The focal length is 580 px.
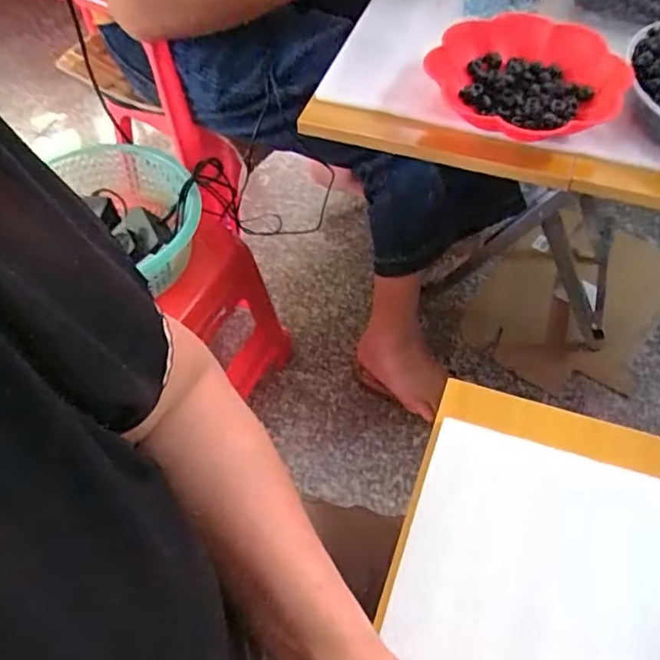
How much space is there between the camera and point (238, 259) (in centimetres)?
84.8

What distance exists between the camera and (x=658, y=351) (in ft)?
3.373

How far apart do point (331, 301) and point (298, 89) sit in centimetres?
43.1

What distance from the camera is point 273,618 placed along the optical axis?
305mm

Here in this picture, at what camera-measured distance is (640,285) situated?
3.754ft

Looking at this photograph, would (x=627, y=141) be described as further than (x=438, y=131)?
No

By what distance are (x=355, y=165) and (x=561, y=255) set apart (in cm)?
55.9

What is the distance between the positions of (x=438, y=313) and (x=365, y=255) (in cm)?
20.4

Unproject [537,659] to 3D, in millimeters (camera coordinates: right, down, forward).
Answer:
(122, 195, 323)

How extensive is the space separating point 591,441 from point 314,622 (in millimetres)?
236

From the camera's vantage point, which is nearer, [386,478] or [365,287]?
[386,478]

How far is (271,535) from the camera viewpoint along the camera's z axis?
0.320 m

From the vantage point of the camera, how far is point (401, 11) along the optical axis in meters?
0.856

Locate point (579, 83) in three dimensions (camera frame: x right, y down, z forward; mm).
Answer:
(273, -268, 627)

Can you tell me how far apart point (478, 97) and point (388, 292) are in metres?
0.545

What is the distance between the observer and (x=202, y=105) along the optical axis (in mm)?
871

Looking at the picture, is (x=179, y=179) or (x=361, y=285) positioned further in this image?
(x=361, y=285)

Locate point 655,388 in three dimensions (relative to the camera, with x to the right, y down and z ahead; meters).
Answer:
(0.593, 0.105, 1.007)

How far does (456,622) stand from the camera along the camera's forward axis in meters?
0.340

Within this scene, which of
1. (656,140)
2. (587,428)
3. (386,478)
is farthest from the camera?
(386,478)

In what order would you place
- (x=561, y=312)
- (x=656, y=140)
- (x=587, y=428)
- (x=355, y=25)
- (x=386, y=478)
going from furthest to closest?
(x=561, y=312) > (x=386, y=478) > (x=355, y=25) > (x=656, y=140) > (x=587, y=428)

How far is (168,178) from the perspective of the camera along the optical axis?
2.699ft

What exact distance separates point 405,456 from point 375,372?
15.7 cm
